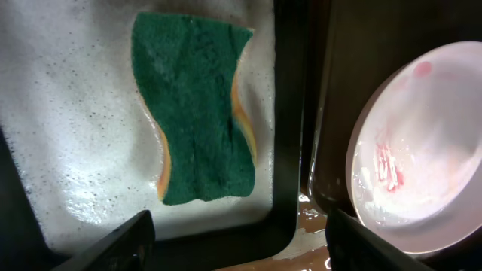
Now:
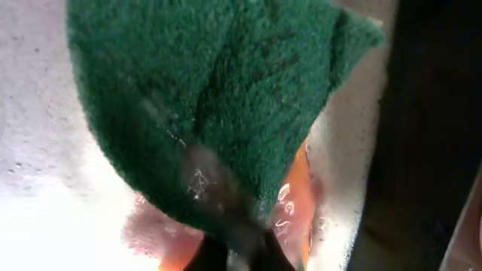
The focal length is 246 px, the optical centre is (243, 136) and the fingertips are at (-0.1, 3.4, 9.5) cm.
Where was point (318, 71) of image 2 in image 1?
[226, 48]
